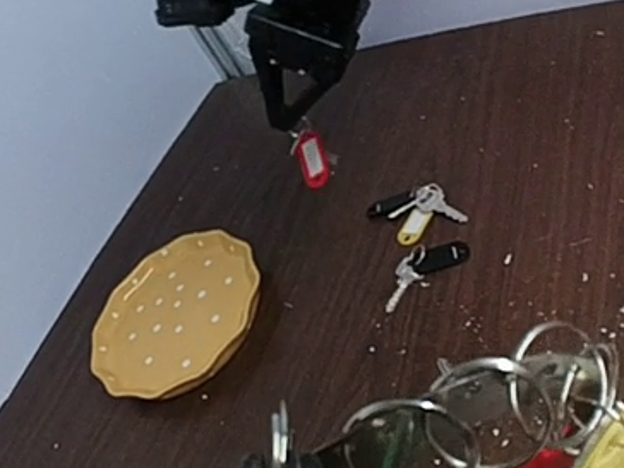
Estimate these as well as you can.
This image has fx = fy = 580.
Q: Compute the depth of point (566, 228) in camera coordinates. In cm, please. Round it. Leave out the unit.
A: 42
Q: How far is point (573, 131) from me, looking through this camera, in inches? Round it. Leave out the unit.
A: 19
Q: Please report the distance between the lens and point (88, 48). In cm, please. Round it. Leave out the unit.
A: 71
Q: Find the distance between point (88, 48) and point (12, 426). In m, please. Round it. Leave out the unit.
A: 0.50
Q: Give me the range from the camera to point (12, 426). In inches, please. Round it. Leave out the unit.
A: 22
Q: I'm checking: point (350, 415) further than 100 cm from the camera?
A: No
